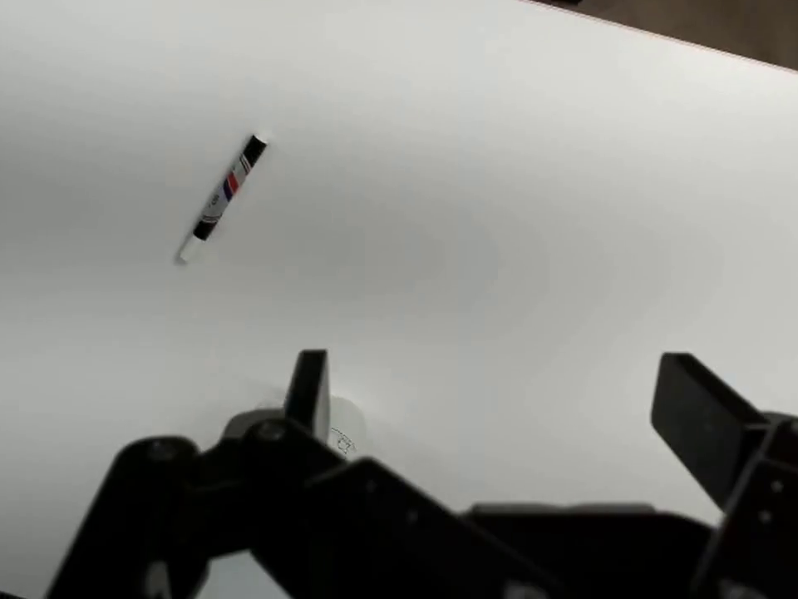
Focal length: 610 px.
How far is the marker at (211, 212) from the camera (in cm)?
61.4
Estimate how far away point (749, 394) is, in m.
0.58
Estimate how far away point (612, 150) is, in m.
0.54
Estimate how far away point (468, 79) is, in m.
0.53
